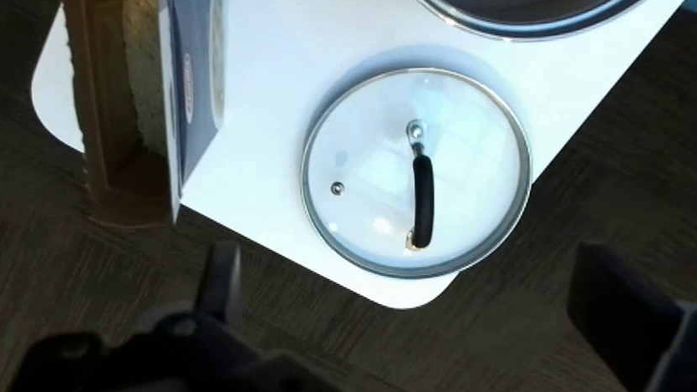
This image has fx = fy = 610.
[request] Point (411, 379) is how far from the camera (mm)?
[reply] 1325 mm
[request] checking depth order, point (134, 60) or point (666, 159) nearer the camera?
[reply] Point (134, 60)
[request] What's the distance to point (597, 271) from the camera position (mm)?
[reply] 153 mm
